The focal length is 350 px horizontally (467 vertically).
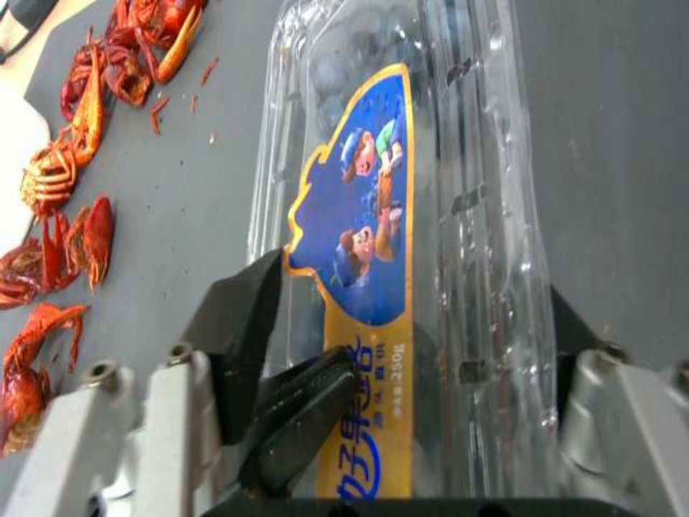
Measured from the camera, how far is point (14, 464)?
0.810ft

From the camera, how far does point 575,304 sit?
115 mm

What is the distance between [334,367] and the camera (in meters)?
0.109

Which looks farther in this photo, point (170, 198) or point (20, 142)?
point (20, 142)

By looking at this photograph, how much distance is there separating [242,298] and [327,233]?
4.1 centimetres

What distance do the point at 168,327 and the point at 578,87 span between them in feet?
0.737

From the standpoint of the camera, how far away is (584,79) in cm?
13.3

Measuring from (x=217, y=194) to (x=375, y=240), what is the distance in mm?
138

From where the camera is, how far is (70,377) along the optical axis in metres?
0.238

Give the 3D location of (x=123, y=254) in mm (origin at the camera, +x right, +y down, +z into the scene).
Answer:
(-164, -4, 251)

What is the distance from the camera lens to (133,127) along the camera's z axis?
296mm

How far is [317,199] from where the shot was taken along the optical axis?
0.141 m

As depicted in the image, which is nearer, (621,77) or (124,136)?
(621,77)

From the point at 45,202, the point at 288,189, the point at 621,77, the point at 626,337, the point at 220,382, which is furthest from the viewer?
the point at 45,202

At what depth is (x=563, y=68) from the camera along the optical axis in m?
0.138

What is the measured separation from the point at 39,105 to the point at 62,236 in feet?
0.862

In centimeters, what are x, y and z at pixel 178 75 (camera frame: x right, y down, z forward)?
(-14.0, -11.5, 28.4)

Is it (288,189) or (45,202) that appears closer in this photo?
(288,189)

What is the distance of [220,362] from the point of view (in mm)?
84

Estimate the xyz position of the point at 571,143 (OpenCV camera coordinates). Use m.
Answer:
(0.083, -0.033, 0.129)

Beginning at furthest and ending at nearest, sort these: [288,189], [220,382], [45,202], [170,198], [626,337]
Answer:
[45,202] → [170,198] → [288,189] → [626,337] → [220,382]

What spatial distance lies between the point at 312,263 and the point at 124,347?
0.164 metres

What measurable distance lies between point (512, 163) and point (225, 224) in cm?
15.6
